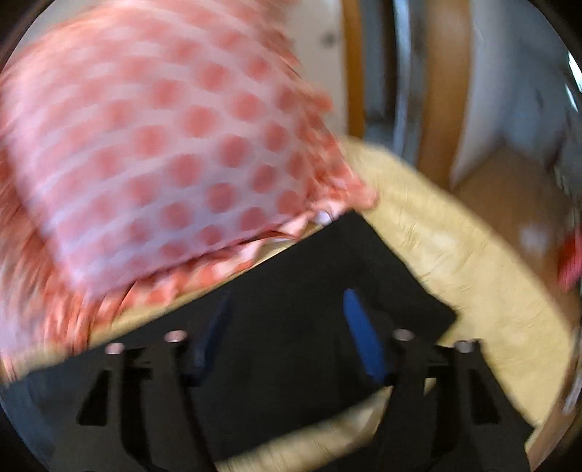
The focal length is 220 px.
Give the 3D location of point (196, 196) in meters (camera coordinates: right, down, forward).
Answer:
(-0.097, -0.044, 0.211)

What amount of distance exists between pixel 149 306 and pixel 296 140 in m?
0.27

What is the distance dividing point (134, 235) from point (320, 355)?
0.728 ft

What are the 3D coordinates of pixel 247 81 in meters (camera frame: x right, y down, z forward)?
(-0.045, -0.162, 0.184)

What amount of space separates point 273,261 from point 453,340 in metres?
0.21

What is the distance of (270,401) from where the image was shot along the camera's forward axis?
0.484 feet

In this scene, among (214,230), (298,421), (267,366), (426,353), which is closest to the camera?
(426,353)

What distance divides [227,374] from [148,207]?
17.8 centimetres

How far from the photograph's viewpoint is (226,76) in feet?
0.56

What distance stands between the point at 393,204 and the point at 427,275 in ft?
0.35

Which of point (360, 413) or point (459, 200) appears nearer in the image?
point (360, 413)

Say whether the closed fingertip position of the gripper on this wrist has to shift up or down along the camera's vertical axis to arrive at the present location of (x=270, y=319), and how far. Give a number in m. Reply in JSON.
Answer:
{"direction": "down", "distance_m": 0.038}

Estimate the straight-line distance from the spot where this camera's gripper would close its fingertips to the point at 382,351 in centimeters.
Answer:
6.8

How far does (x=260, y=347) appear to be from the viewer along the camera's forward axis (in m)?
0.18

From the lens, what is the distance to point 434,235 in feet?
0.77

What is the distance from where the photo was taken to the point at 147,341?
0.626 feet

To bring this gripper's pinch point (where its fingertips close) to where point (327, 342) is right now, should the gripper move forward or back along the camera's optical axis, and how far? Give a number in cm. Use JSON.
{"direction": "forward", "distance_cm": 4.8}

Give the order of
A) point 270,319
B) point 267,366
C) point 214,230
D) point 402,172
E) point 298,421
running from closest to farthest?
point 298,421
point 267,366
point 270,319
point 214,230
point 402,172

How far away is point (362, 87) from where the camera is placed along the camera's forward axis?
429mm

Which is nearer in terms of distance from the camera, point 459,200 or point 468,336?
point 468,336

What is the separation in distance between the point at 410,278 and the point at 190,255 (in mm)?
244

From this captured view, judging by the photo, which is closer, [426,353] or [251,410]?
[426,353]

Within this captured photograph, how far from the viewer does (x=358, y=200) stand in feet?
0.92

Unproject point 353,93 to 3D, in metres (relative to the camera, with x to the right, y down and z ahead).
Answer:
(0.146, -0.346, 0.430)

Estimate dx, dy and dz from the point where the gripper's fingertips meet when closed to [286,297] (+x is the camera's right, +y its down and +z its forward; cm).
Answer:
(-0.7, 1.9, 8.1)

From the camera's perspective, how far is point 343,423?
0.13m

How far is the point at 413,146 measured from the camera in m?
1.31
